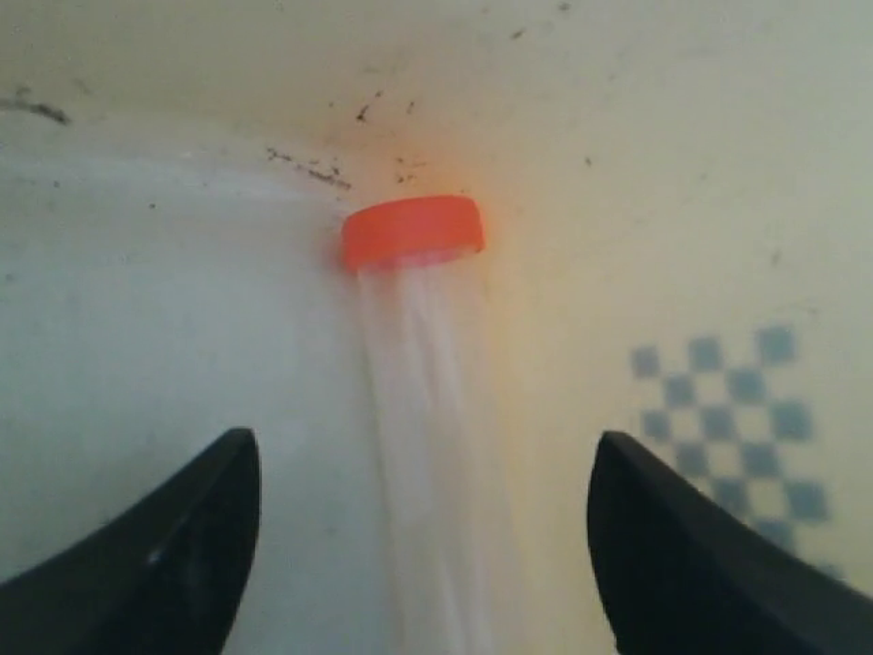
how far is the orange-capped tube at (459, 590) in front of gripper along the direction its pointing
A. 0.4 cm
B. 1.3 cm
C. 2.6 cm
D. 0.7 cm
C

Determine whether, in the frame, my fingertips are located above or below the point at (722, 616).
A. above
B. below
A

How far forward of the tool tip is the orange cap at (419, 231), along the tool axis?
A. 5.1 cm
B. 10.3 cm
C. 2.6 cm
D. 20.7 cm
A

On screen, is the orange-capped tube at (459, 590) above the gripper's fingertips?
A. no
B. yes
A

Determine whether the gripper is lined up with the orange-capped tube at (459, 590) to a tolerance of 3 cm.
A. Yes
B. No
B

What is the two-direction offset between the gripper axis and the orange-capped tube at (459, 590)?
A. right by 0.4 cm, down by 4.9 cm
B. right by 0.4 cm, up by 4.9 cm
A

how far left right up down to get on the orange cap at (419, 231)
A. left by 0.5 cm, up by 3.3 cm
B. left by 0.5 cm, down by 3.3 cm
A

